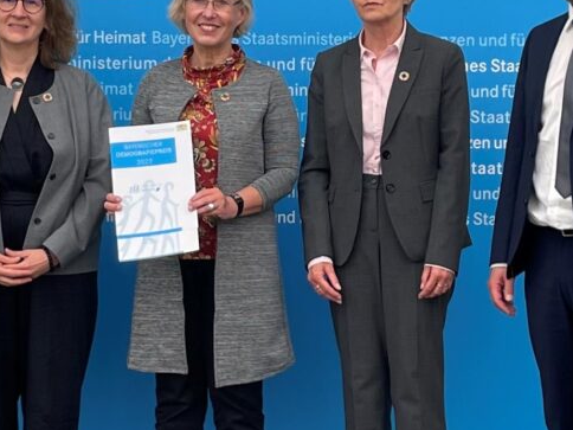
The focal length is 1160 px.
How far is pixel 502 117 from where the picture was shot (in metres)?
4.17

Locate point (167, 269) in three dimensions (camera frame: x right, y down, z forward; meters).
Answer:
(-0.37, 0.17, 3.57)

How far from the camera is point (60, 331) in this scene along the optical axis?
3.51 m

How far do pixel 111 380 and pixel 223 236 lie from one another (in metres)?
1.05

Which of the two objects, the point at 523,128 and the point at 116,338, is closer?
the point at 523,128

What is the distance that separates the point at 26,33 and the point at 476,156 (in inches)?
66.2

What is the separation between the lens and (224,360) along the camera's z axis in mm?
3534

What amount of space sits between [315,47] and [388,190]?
97cm

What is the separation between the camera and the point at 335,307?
3571 millimetres

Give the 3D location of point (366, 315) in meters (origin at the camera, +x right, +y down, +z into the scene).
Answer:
(0.24, 0.30, 3.49)

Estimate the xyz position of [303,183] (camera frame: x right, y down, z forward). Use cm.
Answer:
(5, -10, 355)

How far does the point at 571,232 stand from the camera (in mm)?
3224

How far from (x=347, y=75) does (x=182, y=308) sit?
0.87m

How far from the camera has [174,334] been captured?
3558mm

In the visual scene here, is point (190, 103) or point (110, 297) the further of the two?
point (110, 297)

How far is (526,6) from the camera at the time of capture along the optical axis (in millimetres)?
4133

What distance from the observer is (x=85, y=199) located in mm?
3491

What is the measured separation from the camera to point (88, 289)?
3.56 metres

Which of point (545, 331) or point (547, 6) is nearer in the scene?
point (545, 331)

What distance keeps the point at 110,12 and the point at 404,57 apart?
1277 mm

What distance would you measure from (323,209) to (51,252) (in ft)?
2.68
